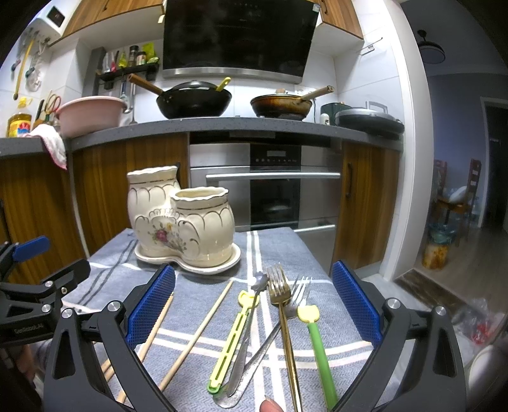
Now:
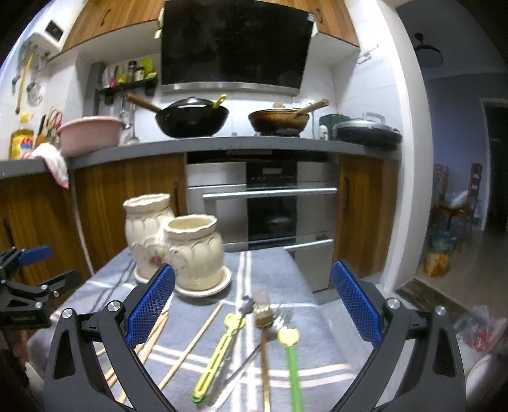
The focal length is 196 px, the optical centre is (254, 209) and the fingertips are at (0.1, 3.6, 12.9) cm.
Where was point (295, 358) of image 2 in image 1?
[318, 336]
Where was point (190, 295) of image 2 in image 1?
[198, 272]
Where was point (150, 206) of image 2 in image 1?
[156, 175]
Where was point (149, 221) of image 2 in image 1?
[155, 190]
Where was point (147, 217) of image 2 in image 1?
[153, 187]
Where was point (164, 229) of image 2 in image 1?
[172, 198]
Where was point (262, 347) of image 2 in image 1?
[282, 325]
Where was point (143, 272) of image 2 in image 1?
[145, 249]
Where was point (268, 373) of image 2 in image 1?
[292, 353]
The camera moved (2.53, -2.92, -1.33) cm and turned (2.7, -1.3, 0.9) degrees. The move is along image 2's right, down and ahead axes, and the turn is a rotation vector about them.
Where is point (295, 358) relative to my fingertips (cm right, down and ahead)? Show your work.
Match in image 1: (318, 336)
Lens distortion: too large to triangulate
Depth by eye ≈ 16.1 cm
Right of the camera ≈ 4.3 cm
Down from the camera ≈ 15.9 cm
From the fingertips = (right, down, depth) - fingertips = (4.3, 15.9, 16.1) - (0.1, 3.6, 12.9) = (4.2, 12.3, 3.2) cm
Would the fingertips close on that exact spot? no
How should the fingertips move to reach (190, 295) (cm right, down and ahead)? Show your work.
Match in image 1: (198, 272)
Lens distortion: too large to triangulate
Depth by eye ≈ 25.5 cm
Right of the camera ≈ -9.4 cm
Down from the camera ≈ 12.5 cm
From the fingertips = (right, down, depth) - fingertips = (-9.4, 12.5, 25.5) - (0.1, 3.6, 12.9) = (-9.5, 8.9, 12.6) cm
Would the fingertips close on that exact spot? no
